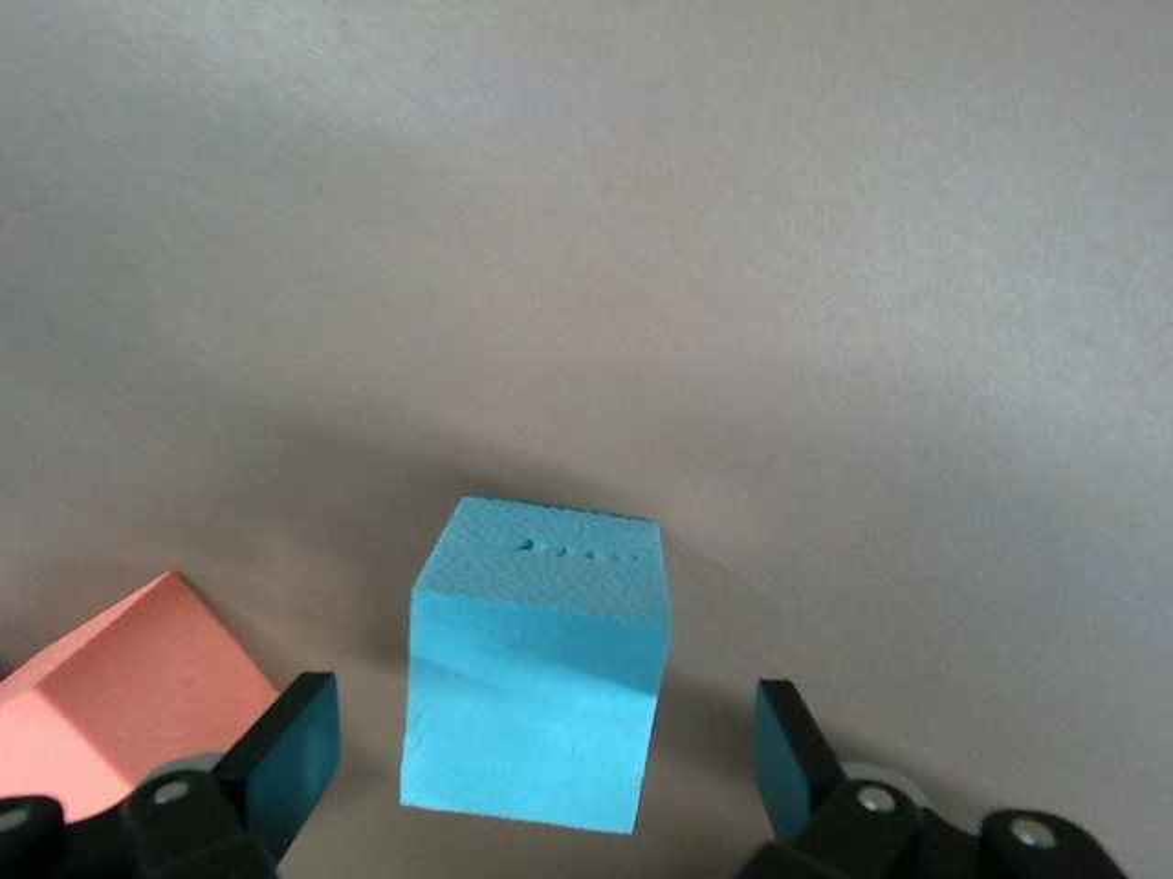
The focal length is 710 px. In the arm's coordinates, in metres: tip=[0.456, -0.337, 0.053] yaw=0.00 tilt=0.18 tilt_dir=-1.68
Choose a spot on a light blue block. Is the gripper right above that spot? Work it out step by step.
Light blue block: pixel (536, 663)
Spot straight below the gripper: (548, 712)
Gap right in the image ≈ -0.003 m
Gap up in the image ≈ 0.013 m
Image right, in the arm's axes = (cos(yaw), sin(yaw)) = (cos(0.00), sin(0.00)) = (1.000, 0.000)
Image up, in the arm's axes = (-sin(yaw), cos(yaw)) = (0.000, 1.000)
Move = gap right × image right + gap up × image up = -0.003 × (1.000, 0.000) + 0.013 × (0.000, 1.000) = (-0.003, 0.013) m
New position = tip + move = (0.456, -0.337) + (-0.003, 0.013) = (0.453, -0.324) m
Distance to move = √((-0.003)² + 0.013²) = 0.013 m
Lined up (within 0.02 m)? 0.013 < 0.02, so yes
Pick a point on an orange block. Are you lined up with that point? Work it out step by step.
Orange block: pixel (112, 694)
Spot straight below the gripper: (548, 712)
Gap right in the image ≈ -0.115 m
Gap up in the image ≈ -0.004 m
Image right, in the arm's axes = (cos(yaw), sin(yaw)) = (cos(0.00), sin(0.00)) = (1.000, 0.000)
Image up, in the arm's axes = (-sin(yaw), cos(yaw)) = (0.000, 1.000)
Move = gap right × image right + gap up × image up = -0.115 × (1.000, 0.000) + (-0.004) × (0.000, 1.000) = (-0.115, -0.004) m
New position = tip + move = (0.456, -0.337) + (-0.115, -0.004) = (0.341, -0.341) m
Distance to move = √((-0.115)² + (-0.004)²) = 0.115 m
Lined up (within 0.02 m)? 0.115 ≥ 0.02, so no
